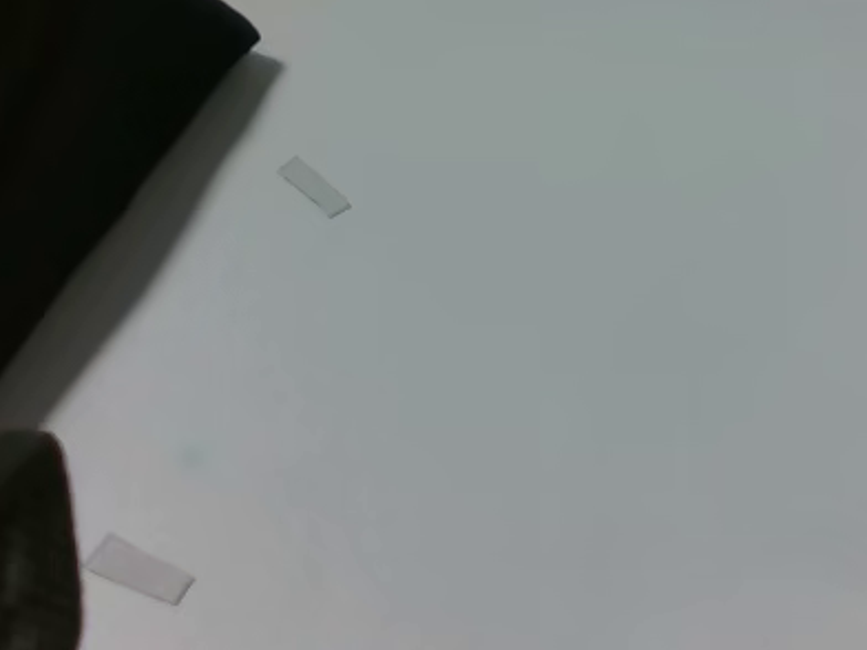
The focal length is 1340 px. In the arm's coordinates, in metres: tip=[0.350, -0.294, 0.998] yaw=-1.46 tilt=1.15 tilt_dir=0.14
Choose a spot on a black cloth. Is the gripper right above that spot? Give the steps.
Black cloth: pixel (21, 58)
Spot straight below the gripper: below the picture
Error right in the picture ≈ -0.162 m
Error up in the picture ≈ 0.253 m
Picture right, in the arm's axes = (cos(yaw), sin(yaw)) = (cos(-1.46), sin(-1.46)) = (0.111, -0.994)
Picture up, in the arm's axes = (-sin(yaw), cos(yaw)) = (0.994, 0.111)
Move = error right * picture right + error up * picture up = -0.162 * (0.111, -0.994) + 0.253 * (0.994, 0.111) = (0.233, 0.189) m
New position = tip + move = (0.350, -0.294) + (0.233, 0.189) = (0.583, -0.105) m
Length of the move = sqrt(0.233^2 + 0.189^2) = 0.300 m
Lined up (within 0.02 m)? 0.300 >= 0.02, so no
